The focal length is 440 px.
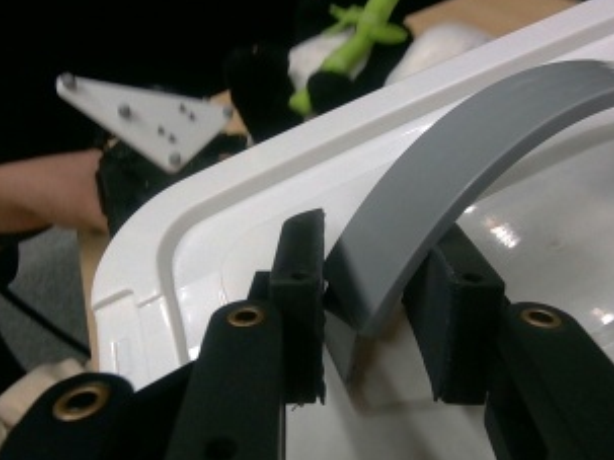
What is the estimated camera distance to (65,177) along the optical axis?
31.0cm

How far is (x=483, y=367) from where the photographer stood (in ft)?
0.241

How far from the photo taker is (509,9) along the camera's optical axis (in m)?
0.523

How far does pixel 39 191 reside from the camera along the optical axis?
0.315 m

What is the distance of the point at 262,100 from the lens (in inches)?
12.14

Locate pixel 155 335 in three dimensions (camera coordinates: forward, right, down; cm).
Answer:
(10.7, -3.6, 2.5)

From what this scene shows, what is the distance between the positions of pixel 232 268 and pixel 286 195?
0.037m

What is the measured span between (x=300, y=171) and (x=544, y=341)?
112 millimetres

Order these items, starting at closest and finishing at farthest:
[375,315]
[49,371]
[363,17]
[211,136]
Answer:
[375,315]
[211,136]
[363,17]
[49,371]

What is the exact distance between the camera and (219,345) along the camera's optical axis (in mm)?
65

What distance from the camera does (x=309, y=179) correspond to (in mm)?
158

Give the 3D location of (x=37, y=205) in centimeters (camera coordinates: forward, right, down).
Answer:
(32.1, -19.2, -1.7)

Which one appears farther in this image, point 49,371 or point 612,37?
point 49,371

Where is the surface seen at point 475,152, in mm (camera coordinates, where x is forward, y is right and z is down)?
(76, 30, -14)

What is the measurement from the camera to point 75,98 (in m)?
0.225

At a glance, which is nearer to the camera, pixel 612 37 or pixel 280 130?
pixel 612 37

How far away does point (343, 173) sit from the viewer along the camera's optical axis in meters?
0.155

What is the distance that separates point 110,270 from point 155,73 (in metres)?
0.411

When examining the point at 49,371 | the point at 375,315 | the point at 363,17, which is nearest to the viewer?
the point at 375,315

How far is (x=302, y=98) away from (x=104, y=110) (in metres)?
0.124

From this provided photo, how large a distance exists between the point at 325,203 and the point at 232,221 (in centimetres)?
3.1

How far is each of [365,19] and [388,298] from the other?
10.63 inches

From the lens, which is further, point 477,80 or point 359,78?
point 359,78
